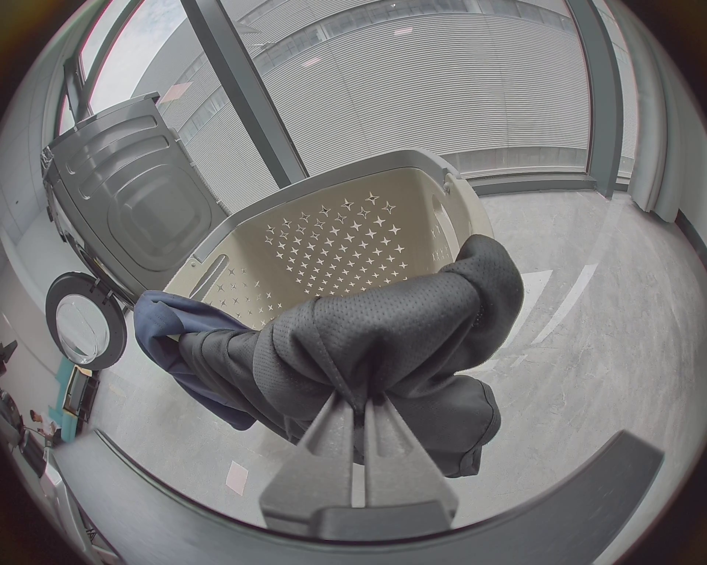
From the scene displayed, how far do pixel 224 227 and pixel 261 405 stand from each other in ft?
1.076

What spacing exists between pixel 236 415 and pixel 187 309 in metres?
0.235

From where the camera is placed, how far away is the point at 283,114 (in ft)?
2.048

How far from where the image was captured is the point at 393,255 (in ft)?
1.114

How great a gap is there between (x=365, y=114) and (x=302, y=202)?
0.636 m

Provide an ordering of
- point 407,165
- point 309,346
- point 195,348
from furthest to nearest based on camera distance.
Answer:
point 407,165
point 195,348
point 309,346

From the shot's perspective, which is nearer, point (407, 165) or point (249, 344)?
point (249, 344)

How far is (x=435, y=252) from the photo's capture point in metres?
0.243

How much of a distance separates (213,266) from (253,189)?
80.3cm

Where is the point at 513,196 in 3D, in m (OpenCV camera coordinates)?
(0.691, -0.371, 0.632)

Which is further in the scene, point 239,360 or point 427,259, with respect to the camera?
point 427,259

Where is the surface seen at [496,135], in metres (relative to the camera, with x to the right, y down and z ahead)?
(0.601, -0.616, 0.556)

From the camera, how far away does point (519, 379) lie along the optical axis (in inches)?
10.50

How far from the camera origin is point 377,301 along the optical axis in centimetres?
6.7

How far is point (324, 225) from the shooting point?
32.1 centimetres

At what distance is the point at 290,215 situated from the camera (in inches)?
12.44

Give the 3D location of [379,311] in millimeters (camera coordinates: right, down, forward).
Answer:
(9, 10, 63)

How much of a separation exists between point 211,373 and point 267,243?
0.918 ft

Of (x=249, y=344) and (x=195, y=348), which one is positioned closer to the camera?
(x=249, y=344)

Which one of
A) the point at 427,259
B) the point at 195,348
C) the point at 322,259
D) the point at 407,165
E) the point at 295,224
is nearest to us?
the point at 195,348

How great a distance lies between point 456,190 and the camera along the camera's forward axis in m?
0.110

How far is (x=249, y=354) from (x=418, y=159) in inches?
9.83

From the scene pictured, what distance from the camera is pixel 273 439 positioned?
1.130 feet
